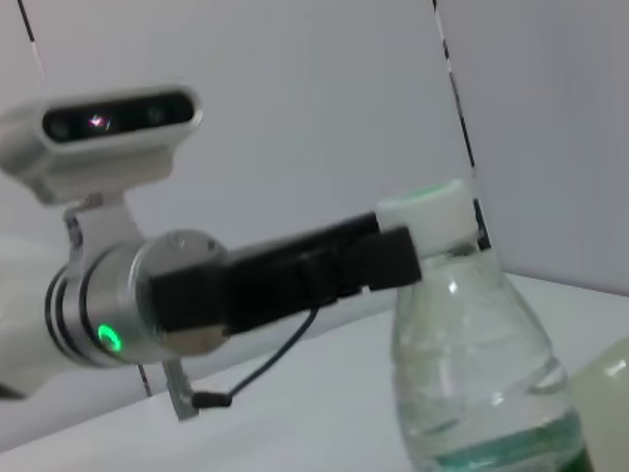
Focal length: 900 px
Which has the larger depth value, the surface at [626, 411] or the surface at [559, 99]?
surface at [559, 99]

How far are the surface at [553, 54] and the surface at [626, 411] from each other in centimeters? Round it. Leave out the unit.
39

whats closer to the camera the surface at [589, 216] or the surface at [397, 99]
surface at [589, 216]

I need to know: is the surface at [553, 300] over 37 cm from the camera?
yes

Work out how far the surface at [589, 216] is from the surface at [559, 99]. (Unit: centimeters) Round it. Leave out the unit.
11

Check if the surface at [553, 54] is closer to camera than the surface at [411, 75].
yes

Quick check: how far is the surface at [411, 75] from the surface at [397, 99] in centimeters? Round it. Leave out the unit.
3

